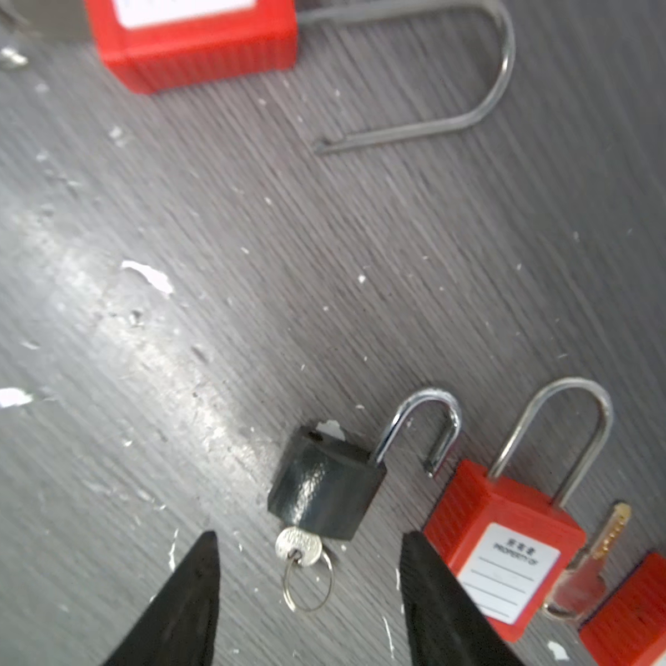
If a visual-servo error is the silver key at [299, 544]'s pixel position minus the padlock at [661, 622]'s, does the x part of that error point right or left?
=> Left
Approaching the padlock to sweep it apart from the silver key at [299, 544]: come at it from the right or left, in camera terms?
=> Left
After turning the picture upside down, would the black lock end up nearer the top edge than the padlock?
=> No
